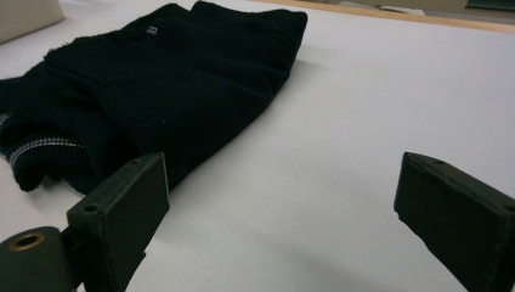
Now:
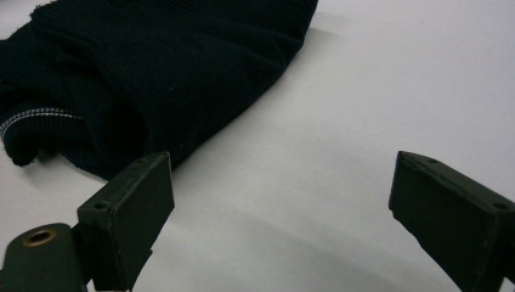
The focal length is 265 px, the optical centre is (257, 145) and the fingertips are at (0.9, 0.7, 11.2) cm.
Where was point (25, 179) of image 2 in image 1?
[29, 204]
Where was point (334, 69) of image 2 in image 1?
[319, 98]
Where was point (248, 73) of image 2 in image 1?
[236, 104]
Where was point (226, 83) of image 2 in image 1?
[215, 114]
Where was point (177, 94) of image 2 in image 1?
[169, 125]
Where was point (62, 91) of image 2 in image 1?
[68, 123]
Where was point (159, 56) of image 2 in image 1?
[155, 91]
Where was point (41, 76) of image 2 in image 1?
[51, 109]
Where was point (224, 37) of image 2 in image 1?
[215, 71]
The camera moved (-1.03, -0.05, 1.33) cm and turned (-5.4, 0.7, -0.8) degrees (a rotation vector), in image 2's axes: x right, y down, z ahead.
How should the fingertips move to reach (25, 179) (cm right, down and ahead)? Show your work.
In image 1: (29, 204)
Lens distortion: small
Without the rotation = (29, 204) rotated by (5.4, -0.7, 0.8) degrees = (26, 176)
Shift in y = 176 - 179 = -3 px, too small to triangulate
Depth by eye ≈ 15.6 cm
Right of the camera = (x - centre x) × depth / focal length = (25 - 257) × 15.6 / 265 = -13.7 cm
Down from the camera = (y - centre y) × depth / focal length = (179 - 145) × 15.6 / 265 = 2.0 cm
From the fingertips = (right, down, depth) - fingertips = (-13.7, 2.0, 15.6) - (0.9, 0.7, 11.2) = (-14.6, 1.3, 4.4) cm
Would the fingertips close on that exact spot? no
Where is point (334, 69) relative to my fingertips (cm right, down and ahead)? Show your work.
In image 1: (319, 98)
Lens distortion: small
Without the rotation = (319, 98) rotated by (5.4, -0.7, 0.8) degrees = (318, 73)
Shift in x = 318 - 334 = -16 px
Pixels from centre = 318 - 257 = 61 px
Depth = (focal length × move right - pixels from centre × move ahead) / shift = (265 × (-1.03) - 61 × 1.33) / (-16) = (-272.95 - 81.13) / (-16) = -354.08 / (-16) = 22.1 cm
Right of the camera = (x - centre x) × depth / focal length = (334 - 257) × 22.1 / 265 = 6.4 cm
Down from the camera = (y - centre y) × depth / focal length = (69 - 145) × 22.1 / 265 = -6.3 cm
From the fingertips = (right, down, depth) - fingertips = (6.4, -6.3, 22.1) - (0.9, 0.7, 11.2) = (5.5, -7.0, 10.9) cm
Would the fingertips close on that exact spot? no
